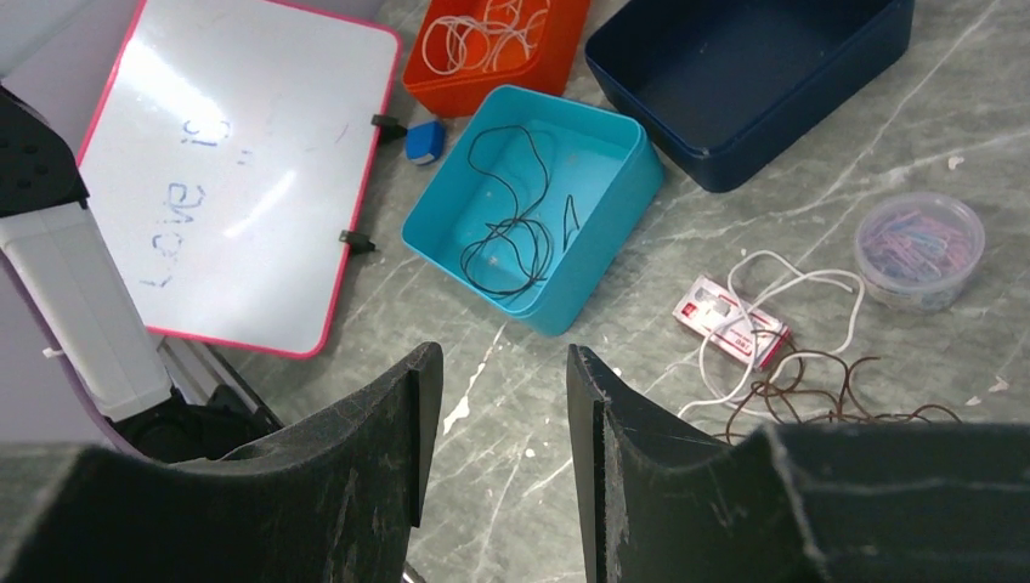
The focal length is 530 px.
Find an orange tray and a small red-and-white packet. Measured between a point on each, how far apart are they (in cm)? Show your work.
Orange tray: at (452, 94), depth: about 57.6 cm
Small red-and-white packet: at (706, 309), depth: about 37.5 cm
Difference across the image: about 30.9 cm
Depth difference = 57.6 - 37.5 = 20.1 cm
Distance = sqrt(difference across the image^2 + depth difference^2) = sqrt(30.9^2 + 20.1^2) = 36.9 cm
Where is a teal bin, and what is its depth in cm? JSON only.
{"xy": [545, 185], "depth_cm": 50.5}
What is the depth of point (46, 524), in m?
0.031
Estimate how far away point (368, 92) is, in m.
0.636
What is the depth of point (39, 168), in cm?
35.1
